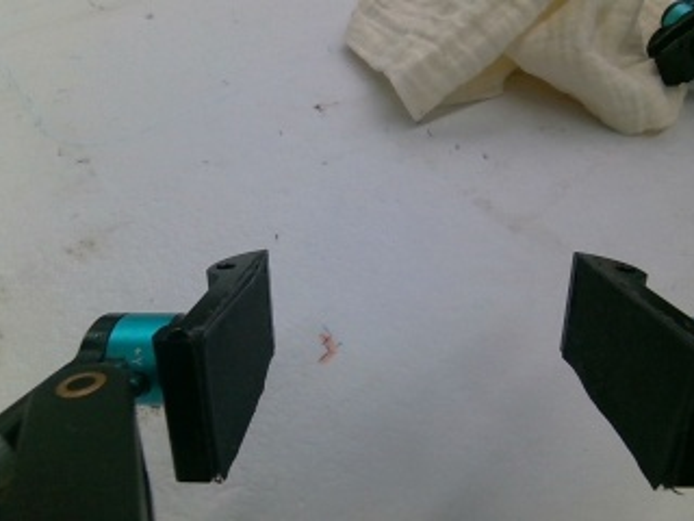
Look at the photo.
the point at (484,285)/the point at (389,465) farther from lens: The point at (484,285)
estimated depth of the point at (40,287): 18.2 cm
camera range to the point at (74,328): 17.0 cm
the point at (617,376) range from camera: 8.3 cm
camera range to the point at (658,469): 7.1 cm
